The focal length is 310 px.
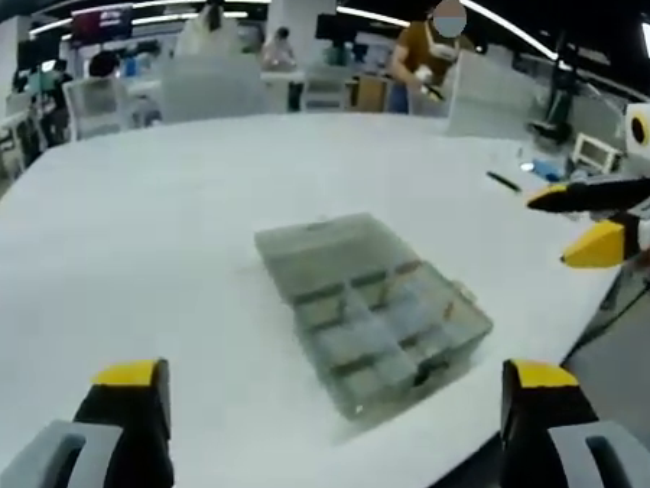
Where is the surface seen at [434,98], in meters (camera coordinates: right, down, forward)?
(0.571, -0.760, 1.415)

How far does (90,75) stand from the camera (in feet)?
4.35

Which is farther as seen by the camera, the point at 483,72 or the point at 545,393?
the point at 483,72

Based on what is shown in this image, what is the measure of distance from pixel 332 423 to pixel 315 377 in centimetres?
4.8

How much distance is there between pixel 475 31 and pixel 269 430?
5226 millimetres

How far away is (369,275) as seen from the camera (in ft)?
1.03

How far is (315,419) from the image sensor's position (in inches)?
8.81

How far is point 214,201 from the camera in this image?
506 mm

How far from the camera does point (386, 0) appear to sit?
3567 millimetres

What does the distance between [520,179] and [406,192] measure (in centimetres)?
49.3

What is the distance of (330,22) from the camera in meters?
3.19

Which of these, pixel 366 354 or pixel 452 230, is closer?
pixel 366 354

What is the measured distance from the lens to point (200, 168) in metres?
0.63

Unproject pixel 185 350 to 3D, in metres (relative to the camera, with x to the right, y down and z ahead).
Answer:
(-0.135, 0.103, 0.264)

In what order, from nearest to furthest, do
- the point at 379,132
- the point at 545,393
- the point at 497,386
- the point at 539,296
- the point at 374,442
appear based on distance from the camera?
the point at 545,393
the point at 374,442
the point at 497,386
the point at 539,296
the point at 379,132

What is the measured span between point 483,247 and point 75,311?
0.59m

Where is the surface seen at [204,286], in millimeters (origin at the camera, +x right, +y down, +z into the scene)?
(-141, 50, 339)

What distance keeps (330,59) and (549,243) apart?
372.3 centimetres

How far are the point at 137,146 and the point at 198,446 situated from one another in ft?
2.81

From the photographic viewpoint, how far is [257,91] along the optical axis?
1276 millimetres

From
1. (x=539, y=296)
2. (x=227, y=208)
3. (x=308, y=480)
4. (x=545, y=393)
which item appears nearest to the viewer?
(x=545, y=393)

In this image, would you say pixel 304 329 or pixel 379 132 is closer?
pixel 304 329

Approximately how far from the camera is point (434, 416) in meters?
0.23
